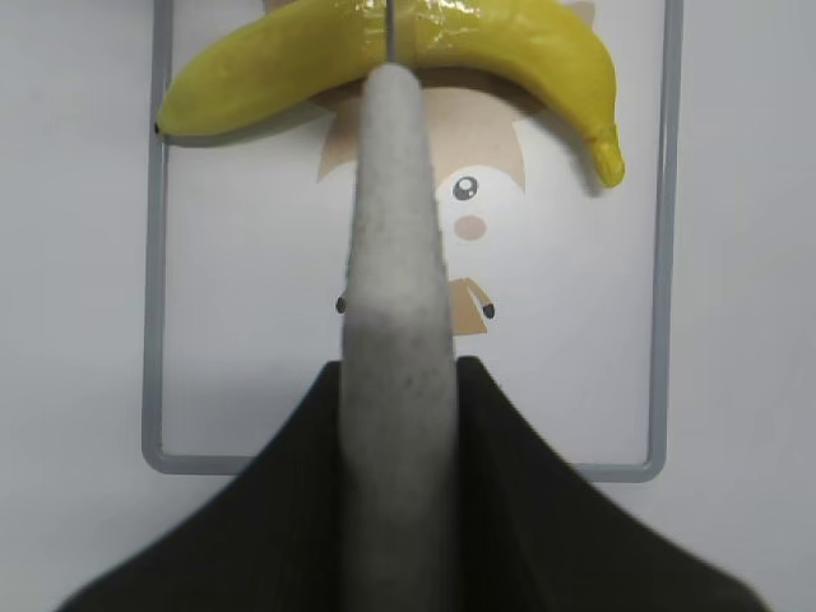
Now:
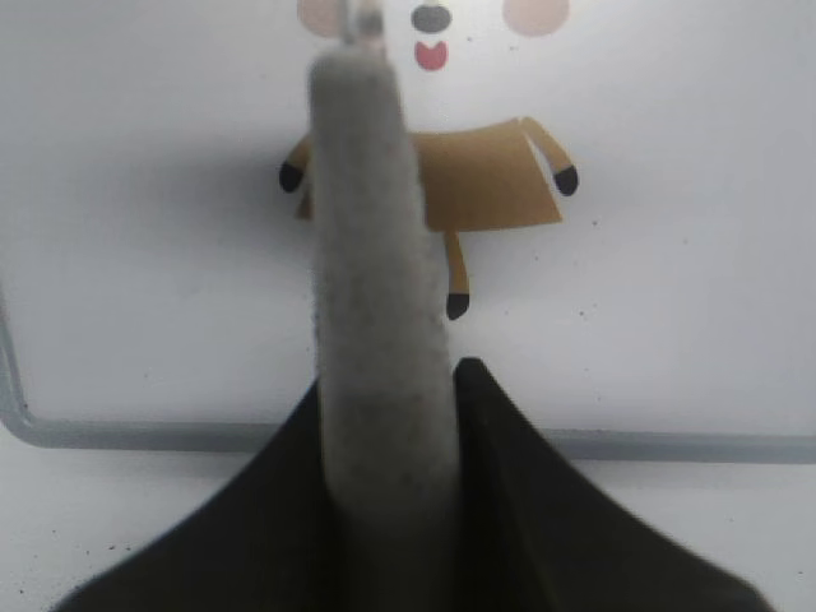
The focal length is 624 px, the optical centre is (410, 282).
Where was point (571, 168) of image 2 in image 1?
[491, 305]
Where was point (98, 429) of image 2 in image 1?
[204, 461]
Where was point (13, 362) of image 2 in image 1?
[159, 415]
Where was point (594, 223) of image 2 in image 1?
[504, 334]
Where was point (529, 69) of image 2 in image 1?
[467, 255]
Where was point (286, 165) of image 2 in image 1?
[339, 298]
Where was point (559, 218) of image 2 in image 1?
[485, 330]
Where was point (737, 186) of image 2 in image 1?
[575, 316]
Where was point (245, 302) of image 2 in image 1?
[308, 377]
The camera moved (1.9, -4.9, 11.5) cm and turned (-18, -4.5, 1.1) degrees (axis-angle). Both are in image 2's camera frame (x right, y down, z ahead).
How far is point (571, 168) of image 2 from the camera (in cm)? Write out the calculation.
Same point in image 1: (491, 305)
Lens distortion: small
Without the rotation = (491, 305) rotated by (18, 4.5, -1.1) degrees = (545, 101)
Disparity in y = 101 − 168 = -67 px
Pixels from centre = 101 − 282 = -181 px
Depth = (focal length × move down − pixels from centre × move ahead) / disparity = (624 × (-4.9) − (-181) × 11.5) / (-67) = (-3057.6 − (-2081.5)) / (-67) = -976.1 / (-67) = 14.6 cm
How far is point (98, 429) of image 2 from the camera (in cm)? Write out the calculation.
Same point in image 1: (204, 461)
Lens distortion: small
Without the rotation = (204, 461) rotated by (18, 4.5, -1.1) degrees = (266, 262)
Disparity in x = 266 − 98 = 168 px
Pixels from centre = 266 − 410 = -144 px
Depth = (focal length × move right − pixels from centre × move ahead) / disparity = (624 × 1.9 − (-144) × 11.5) / 168 = (1185.6 − (-1656)) / 168 = 2841.6 / 168 = 16.9 cm
